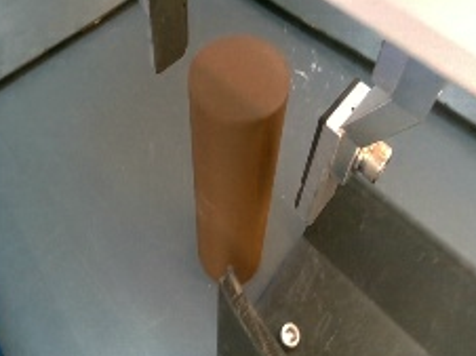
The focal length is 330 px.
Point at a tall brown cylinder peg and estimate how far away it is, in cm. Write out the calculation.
Position in the image: (239, 85)
Opposite edges: (194, 159), (276, 159)
Size in pixels = 276 - 194 = 82 px
Real size ≈ 3.4 cm
Depth = focal length · real size / size in pixels = 330 · 3.4 / 82 = 13.7 cm
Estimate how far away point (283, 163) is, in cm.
23.8
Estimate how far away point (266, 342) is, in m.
0.12
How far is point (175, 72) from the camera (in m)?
0.29
